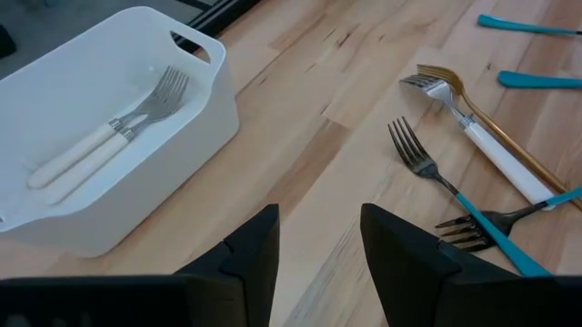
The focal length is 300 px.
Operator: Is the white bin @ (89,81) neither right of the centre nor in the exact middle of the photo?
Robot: yes
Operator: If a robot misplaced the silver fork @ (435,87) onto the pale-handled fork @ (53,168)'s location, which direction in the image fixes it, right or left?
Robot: right
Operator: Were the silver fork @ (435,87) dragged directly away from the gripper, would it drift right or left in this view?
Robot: right
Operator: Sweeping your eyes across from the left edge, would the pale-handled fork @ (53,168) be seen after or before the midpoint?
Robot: before
